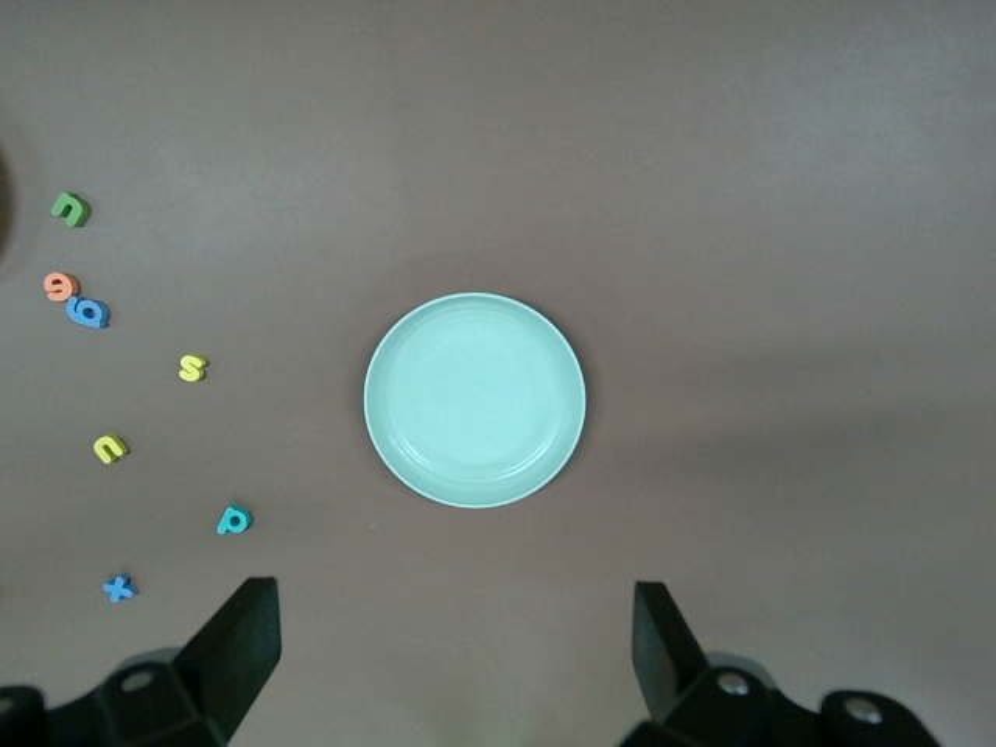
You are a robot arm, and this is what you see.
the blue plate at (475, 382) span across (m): 0.197
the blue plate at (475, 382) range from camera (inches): 21.9
